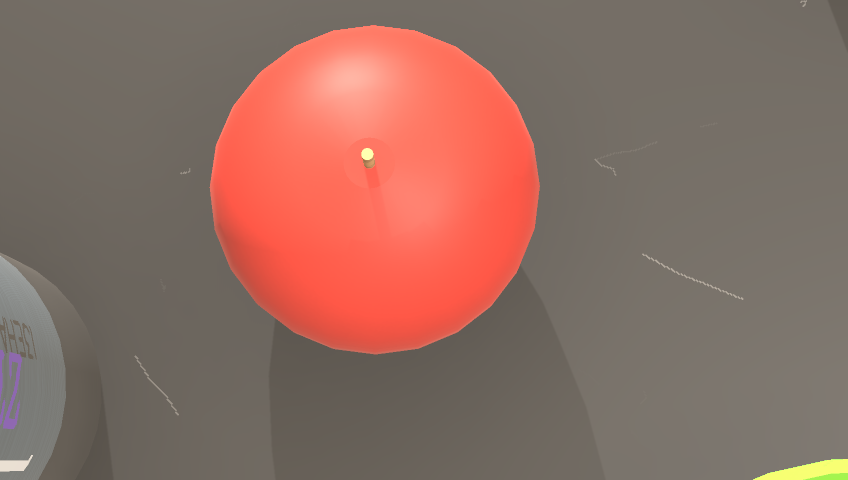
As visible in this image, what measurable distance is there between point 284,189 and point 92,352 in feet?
0.287

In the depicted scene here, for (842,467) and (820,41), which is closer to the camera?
(842,467)

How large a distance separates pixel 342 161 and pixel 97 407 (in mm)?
105

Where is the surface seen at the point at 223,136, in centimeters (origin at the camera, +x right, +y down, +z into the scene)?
(-4.5, -2.3, 36.6)

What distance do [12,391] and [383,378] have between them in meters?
0.112

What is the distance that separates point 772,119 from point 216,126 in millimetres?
143

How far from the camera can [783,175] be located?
0.415m

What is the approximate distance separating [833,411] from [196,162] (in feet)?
0.569

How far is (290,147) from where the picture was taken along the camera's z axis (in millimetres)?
348

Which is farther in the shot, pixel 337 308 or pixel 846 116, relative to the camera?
pixel 846 116

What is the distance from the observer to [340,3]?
0.421m

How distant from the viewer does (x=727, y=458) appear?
1.329 ft

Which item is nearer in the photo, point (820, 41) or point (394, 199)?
point (394, 199)

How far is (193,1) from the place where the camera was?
1.384ft

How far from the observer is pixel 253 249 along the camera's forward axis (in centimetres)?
35.5

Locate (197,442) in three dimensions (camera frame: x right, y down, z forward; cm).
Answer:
(-5.7, 5.1, 40.7)

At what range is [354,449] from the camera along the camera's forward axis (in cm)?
40.6

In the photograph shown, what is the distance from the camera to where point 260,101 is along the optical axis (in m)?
0.358

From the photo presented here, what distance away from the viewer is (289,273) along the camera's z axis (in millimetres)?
352

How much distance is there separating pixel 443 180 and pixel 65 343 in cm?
9.9

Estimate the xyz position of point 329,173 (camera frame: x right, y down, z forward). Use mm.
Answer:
(-20, -14, 345)
